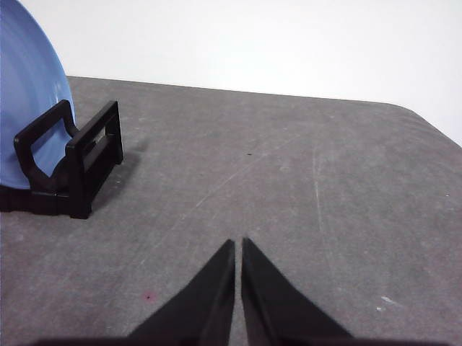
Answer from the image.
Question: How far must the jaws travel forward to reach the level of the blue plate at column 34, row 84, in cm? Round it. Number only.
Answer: 28

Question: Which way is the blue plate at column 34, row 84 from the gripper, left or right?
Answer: left

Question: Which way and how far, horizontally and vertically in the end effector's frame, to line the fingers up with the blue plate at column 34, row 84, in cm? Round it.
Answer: 23 left / 3 up

